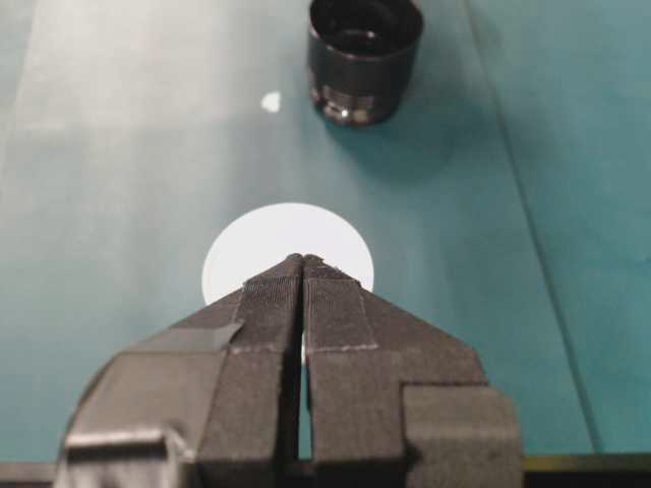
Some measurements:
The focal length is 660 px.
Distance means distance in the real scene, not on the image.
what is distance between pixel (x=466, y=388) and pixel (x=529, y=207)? about 34.8 cm
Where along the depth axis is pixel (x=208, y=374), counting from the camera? about 8.7 cm
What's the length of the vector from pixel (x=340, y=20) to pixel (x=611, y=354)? about 28.5 cm
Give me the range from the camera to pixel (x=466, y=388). about 8.1 cm
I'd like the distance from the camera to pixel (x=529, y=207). about 40.8 cm
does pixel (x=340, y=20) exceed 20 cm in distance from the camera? yep
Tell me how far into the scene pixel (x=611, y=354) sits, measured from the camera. about 35.8 cm
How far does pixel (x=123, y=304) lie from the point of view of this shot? about 37.9 cm
